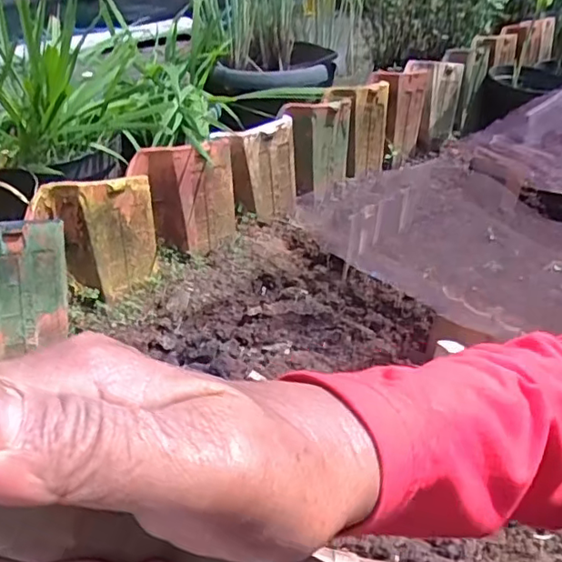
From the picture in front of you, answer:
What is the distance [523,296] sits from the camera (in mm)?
997

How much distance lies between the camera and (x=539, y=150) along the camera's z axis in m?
1.330

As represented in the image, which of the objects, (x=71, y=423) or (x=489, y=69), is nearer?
(x=71, y=423)

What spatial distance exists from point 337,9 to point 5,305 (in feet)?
4.495

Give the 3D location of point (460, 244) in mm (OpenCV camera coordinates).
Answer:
(353, -72, 1119)

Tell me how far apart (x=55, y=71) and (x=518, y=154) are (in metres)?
0.993

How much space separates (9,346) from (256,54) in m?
0.995

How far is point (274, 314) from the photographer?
100.5cm

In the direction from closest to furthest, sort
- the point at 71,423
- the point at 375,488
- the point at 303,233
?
the point at 71,423 < the point at 375,488 < the point at 303,233

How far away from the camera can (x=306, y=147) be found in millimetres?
1289

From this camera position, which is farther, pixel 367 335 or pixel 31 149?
pixel 31 149

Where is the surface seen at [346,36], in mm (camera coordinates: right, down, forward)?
(218, -809, 1884)

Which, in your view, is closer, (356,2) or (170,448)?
(170,448)

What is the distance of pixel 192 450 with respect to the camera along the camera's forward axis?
0.397 feet

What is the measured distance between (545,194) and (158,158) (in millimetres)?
813

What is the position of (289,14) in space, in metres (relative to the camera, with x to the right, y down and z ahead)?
(0.024, -0.750, 1.599)

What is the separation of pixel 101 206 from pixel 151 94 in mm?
381

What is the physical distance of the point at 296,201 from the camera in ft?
4.226

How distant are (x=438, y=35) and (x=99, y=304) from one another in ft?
4.759

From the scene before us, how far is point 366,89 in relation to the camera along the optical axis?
4.316ft

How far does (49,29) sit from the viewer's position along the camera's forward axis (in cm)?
120.7

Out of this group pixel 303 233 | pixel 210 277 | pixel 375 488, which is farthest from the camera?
pixel 303 233

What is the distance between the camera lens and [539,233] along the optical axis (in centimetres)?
120.0
